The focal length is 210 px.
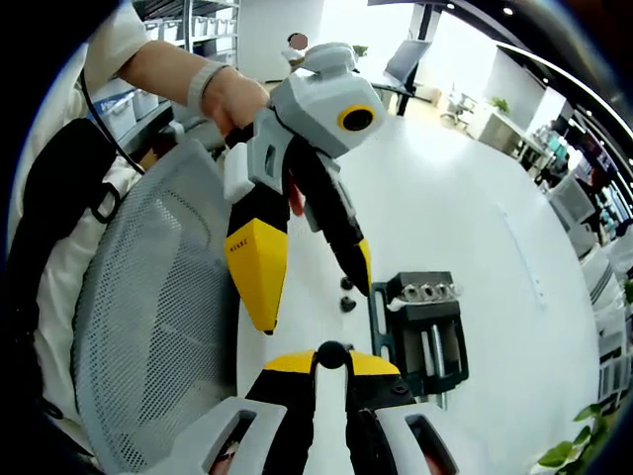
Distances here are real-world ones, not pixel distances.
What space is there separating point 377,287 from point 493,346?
0.228 meters

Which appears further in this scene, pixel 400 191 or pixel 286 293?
pixel 400 191

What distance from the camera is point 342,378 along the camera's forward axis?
0.676 feet

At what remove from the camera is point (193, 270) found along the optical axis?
0.773 feet

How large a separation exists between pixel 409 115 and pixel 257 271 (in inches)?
149.32

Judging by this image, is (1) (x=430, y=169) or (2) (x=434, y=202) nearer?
(2) (x=434, y=202)

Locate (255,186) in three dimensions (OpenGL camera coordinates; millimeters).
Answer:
(-36, 33, -97)

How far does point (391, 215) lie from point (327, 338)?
226mm

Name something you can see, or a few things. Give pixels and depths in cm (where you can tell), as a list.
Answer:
- vise [425,332]: 21.7 cm
- grey mesh chair [149,346]
- black rubber stopper [331,352]: 11.5 cm

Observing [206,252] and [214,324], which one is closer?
[214,324]

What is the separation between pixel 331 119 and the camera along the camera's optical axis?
11.9cm

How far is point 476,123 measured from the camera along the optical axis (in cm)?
270.5

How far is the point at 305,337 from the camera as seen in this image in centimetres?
22.7

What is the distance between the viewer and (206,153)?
0.226m

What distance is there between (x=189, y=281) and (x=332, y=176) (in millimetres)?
213

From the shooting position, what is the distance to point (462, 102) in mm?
2852

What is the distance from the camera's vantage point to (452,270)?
0.298 metres

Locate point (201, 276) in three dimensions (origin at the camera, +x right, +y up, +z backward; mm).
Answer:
(-171, -33, -245)
